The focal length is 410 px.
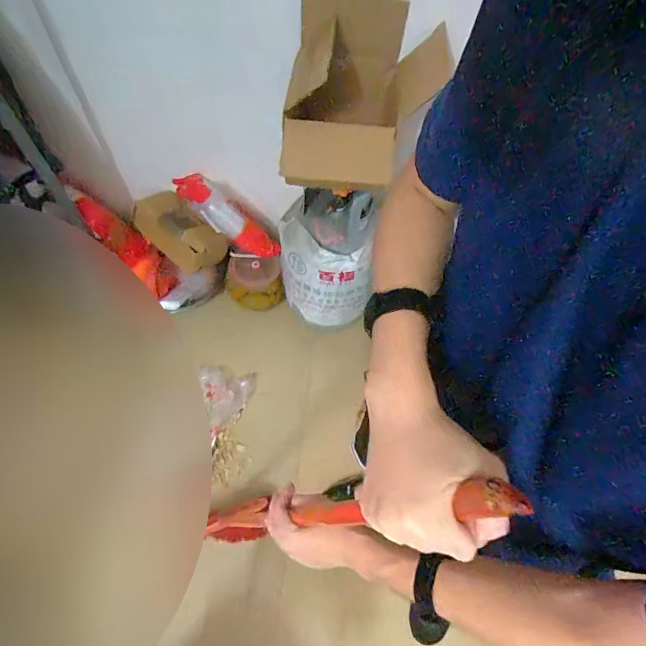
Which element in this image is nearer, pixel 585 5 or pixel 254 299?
pixel 585 5

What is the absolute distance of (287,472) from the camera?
1.389 meters

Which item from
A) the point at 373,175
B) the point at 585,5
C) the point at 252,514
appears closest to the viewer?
the point at 585,5

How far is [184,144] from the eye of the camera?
1.266 metres

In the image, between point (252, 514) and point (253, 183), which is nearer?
point (252, 514)

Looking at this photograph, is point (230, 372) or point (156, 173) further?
point (230, 372)

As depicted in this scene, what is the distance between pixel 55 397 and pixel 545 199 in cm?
136.3

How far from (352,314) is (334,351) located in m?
0.244

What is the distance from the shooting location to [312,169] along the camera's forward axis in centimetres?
91.4

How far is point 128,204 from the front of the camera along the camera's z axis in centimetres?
131.6

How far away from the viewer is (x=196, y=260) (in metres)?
1.441

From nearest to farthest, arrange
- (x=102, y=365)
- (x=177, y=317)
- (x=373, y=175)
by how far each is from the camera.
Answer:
1. (x=373, y=175)
2. (x=102, y=365)
3. (x=177, y=317)

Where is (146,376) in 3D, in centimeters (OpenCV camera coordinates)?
(-59.4, 18.1, 138.3)

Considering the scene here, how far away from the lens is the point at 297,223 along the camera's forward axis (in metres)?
1.125

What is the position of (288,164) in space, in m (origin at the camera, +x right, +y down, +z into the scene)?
(-0.078, -0.357, 0.930)

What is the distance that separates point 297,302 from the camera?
4.388 feet

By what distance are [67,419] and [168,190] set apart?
791 millimetres

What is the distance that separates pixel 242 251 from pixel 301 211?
1.239ft

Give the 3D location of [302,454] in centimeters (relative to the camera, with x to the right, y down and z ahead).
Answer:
(-7.0, 45.2, 142.2)

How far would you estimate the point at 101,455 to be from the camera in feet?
4.269

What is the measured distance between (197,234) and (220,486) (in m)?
0.825

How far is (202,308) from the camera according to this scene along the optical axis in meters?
1.495

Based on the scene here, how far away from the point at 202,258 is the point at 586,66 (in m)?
1.318
